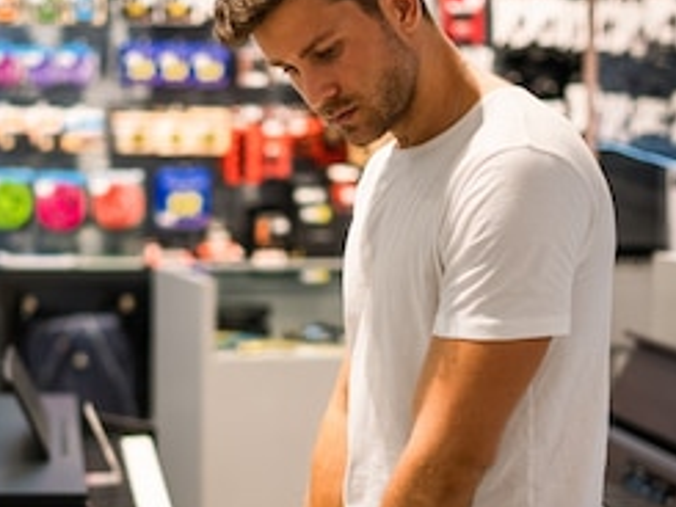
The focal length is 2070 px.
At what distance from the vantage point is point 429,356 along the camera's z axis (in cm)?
216

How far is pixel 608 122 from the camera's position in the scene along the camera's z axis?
7636mm

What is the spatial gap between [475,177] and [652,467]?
83.1 inches

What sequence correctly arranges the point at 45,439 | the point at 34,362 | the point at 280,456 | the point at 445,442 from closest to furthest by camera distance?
the point at 445,442, the point at 45,439, the point at 280,456, the point at 34,362

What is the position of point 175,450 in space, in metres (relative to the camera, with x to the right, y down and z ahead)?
(-0.50, 0.60, 6.31)

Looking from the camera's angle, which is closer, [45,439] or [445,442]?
[445,442]

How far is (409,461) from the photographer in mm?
2118

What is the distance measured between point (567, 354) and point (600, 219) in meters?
0.15

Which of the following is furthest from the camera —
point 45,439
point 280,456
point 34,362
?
point 34,362

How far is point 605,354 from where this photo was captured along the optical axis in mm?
2258

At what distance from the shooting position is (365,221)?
237cm

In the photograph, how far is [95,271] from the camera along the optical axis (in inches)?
304

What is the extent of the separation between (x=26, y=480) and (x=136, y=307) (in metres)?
3.68

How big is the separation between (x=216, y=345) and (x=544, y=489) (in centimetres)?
413

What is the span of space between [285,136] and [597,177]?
18.6ft

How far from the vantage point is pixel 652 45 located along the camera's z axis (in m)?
7.67

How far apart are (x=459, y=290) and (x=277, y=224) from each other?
5.64 m

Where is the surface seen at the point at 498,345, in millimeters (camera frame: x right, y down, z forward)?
(160, 93, 2086)

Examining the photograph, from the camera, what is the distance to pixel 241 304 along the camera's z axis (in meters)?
7.15

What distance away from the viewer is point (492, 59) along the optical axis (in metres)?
7.93

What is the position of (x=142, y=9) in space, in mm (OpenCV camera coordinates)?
(-729, -908, 7724)

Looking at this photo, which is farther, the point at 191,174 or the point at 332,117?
the point at 191,174
